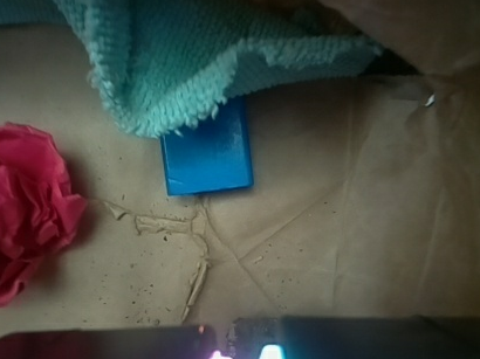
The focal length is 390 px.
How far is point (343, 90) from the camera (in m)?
0.149
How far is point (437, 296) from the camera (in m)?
0.125
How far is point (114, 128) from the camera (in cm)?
15.3
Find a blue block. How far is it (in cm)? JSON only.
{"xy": [211, 152], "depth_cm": 13.3}
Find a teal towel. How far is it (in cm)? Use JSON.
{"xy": [168, 47], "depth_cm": 11.6}
